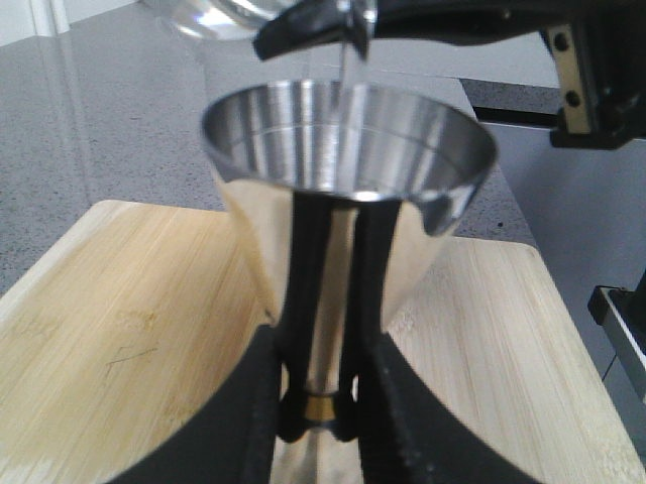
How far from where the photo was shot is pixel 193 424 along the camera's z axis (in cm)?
7.4

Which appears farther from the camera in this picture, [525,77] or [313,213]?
[525,77]

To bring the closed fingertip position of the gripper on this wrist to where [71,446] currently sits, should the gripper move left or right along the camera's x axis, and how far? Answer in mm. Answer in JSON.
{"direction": "left", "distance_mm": 89}

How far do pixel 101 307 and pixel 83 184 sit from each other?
0.563 feet

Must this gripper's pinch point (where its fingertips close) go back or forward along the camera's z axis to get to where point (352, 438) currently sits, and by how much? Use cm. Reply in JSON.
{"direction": "back", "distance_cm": 3.8}

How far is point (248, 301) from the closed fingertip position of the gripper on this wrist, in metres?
0.138

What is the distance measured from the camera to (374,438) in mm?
73

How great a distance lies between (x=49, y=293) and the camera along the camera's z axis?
24.5 centimetres

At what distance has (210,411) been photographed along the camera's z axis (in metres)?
0.078

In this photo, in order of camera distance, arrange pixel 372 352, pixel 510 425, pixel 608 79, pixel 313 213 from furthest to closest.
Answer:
1. pixel 510 425
2. pixel 608 79
3. pixel 372 352
4. pixel 313 213

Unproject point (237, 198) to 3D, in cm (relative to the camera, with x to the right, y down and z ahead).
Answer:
(-1.2, -0.3, 6.9)

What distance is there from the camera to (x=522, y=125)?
765mm

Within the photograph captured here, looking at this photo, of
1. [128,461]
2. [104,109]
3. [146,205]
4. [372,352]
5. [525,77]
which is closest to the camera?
[372,352]

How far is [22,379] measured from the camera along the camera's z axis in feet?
0.658

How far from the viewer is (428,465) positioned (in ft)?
0.217

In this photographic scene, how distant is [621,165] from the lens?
77.3 centimetres

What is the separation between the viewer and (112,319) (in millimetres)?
233

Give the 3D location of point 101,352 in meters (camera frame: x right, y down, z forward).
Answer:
(-0.095, 0.056, 0.216)

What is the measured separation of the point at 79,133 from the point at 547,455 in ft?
1.445

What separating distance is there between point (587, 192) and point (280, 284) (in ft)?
2.776

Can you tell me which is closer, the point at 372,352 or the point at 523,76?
the point at 372,352

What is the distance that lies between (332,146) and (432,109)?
0.021 meters

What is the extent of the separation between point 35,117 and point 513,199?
0.444 metres

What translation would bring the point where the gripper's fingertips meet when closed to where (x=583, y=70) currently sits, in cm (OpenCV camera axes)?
(6.4, -7.0, 0.7)

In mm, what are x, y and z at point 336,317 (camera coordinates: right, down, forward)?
(2, 15, 76)

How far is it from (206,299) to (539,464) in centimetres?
16.0
